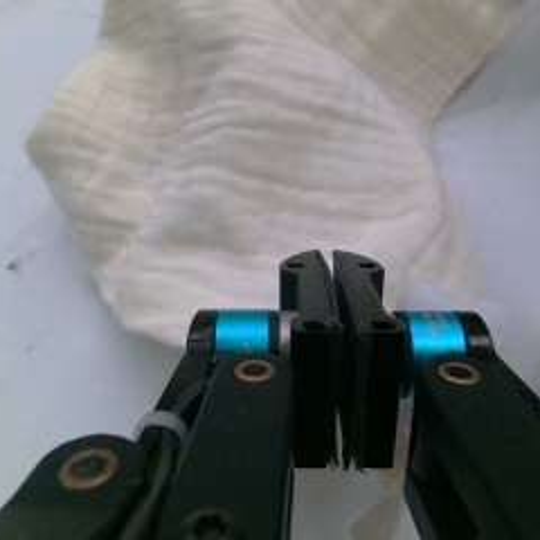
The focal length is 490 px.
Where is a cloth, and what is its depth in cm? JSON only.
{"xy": [253, 158], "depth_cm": 18.1}
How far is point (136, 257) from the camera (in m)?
0.177
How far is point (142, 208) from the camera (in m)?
0.187
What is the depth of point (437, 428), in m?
0.066
